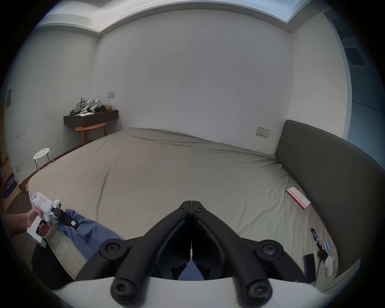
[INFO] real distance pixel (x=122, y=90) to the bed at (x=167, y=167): 144 centimetres
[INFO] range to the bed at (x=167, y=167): 72 centimetres
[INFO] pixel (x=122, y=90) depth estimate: 127 centimetres
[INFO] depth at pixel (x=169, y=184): 58 centimetres
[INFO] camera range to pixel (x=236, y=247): 4 centimetres
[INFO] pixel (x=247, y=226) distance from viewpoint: 38 centimetres
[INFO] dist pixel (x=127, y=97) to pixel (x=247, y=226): 186 centimetres
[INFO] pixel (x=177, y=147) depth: 103 centimetres
